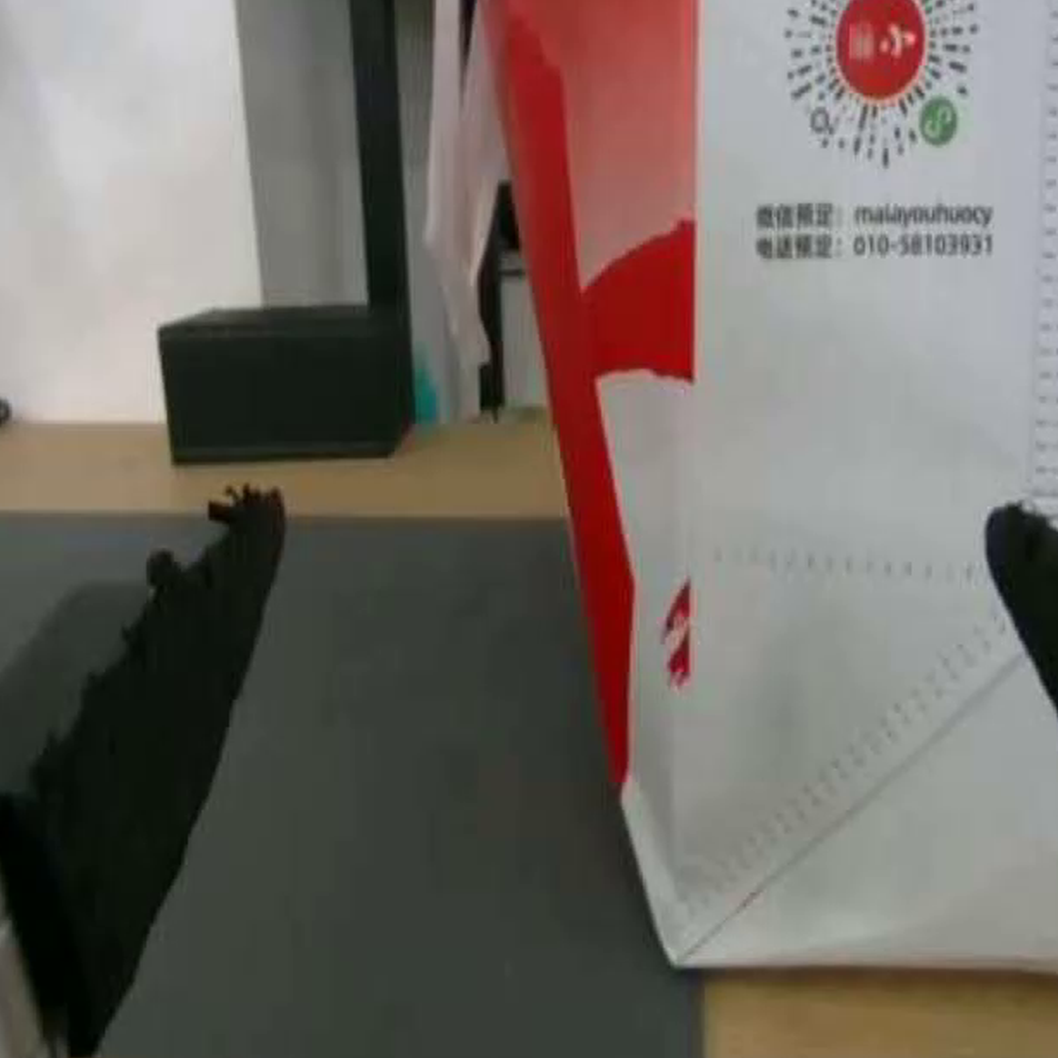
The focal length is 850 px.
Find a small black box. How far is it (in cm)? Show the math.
Position in the image: (264, 385)
Opposite edges: (164, 387), (410, 378)
Apparent span = sqrt((410 - 164)^2 + (387 - 378)^2) = 246 px
Real span: about 21.3 cm
Depth = focal length * real span / apparent span = 850 * 21.3 / 246 = 73.6 cm
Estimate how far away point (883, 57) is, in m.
0.204
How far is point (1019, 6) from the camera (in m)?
0.198
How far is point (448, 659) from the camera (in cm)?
42.4
